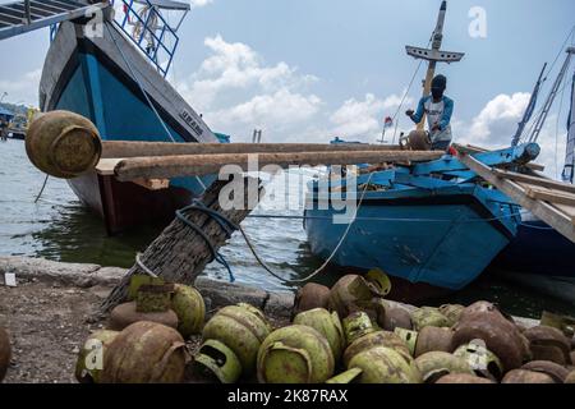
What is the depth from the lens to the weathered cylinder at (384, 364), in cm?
243.0
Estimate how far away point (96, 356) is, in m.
2.445
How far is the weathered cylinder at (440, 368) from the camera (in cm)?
256.4
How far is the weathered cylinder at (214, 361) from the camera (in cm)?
265.4
